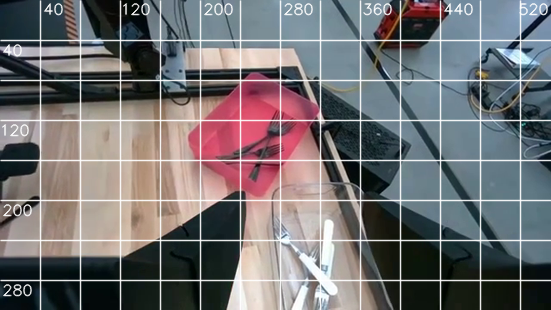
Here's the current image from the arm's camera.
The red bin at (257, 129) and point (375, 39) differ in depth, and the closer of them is the red bin at (257, 129).
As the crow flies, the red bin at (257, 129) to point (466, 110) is 227.2 cm.
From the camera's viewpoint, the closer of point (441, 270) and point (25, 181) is point (441, 270).
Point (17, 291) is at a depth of 3.6 cm.
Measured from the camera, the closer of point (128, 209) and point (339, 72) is point (128, 209).
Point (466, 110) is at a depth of 225.9 cm.
